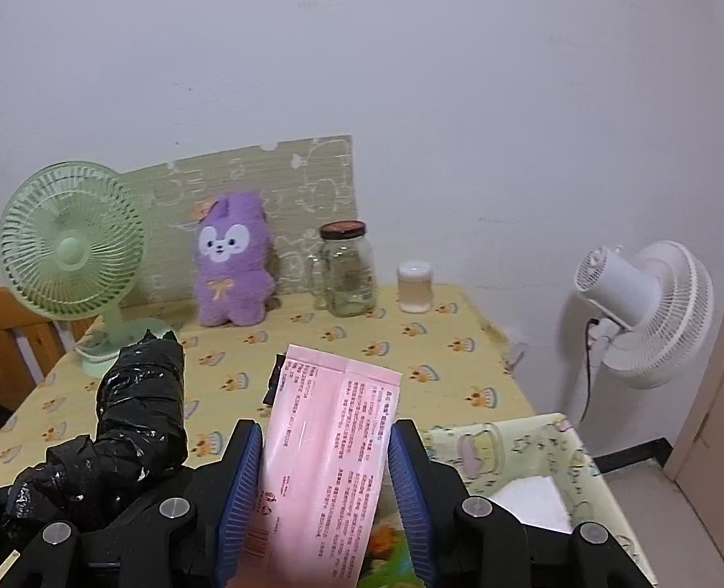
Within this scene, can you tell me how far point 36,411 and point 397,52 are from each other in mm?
810

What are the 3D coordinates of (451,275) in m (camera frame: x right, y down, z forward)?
(0.172, -0.037, 0.754)

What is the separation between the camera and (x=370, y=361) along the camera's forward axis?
507 millimetres

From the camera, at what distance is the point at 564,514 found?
0.586ft

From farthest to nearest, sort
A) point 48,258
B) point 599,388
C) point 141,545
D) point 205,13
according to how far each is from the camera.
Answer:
point 599,388 > point 205,13 > point 48,258 > point 141,545

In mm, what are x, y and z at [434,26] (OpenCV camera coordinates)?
(137, -468, 577)

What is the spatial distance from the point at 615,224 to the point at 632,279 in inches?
8.24

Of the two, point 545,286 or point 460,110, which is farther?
point 545,286

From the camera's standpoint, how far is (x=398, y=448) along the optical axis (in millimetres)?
104

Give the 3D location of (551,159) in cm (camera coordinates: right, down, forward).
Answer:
(36.5, -26.2, 67.9)

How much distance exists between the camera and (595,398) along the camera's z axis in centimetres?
91.9

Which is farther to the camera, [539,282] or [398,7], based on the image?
[539,282]

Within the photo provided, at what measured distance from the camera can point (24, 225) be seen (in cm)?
36.2

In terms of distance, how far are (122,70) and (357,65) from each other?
42.3 centimetres

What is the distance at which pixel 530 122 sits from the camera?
65.1 cm

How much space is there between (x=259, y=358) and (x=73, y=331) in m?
0.499

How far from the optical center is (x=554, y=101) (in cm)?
63.5

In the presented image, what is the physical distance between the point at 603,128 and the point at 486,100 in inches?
10.52

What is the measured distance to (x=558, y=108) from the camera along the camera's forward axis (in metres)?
0.640

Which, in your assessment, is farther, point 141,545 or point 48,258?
point 48,258

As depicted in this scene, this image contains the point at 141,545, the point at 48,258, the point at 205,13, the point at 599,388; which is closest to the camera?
the point at 141,545

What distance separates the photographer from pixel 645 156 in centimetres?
67.5

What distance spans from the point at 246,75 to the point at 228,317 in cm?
41.8
